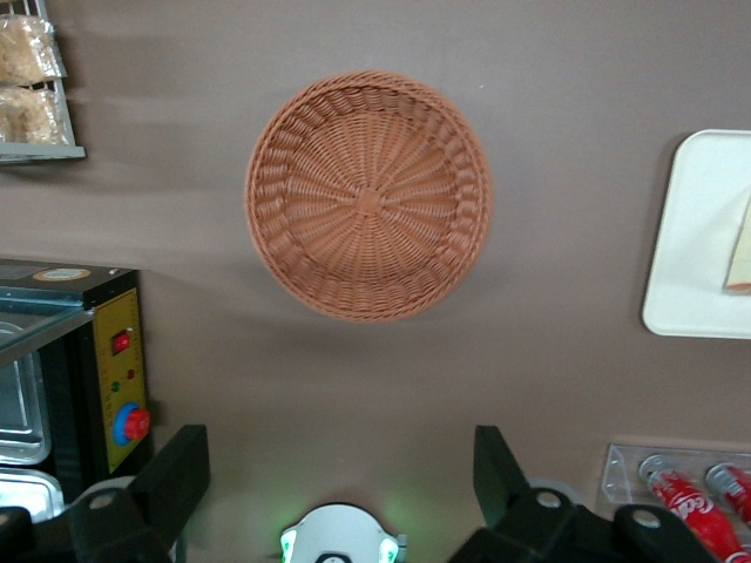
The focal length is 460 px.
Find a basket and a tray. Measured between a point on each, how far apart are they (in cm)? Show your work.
Basket: at (366, 196), depth ≈ 58.1 cm
Tray: at (698, 235), depth ≈ 58.5 cm
Gap across the image ≈ 43.2 cm
Depth gap = 58.5 - 58.1 = 0.4 cm
Straight-line distance = √(gap across the image² + depth gap²) = √(43.2² + 0.4²) = 43.2 cm
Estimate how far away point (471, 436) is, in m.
0.68
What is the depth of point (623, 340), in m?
0.63
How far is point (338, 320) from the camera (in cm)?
64.2
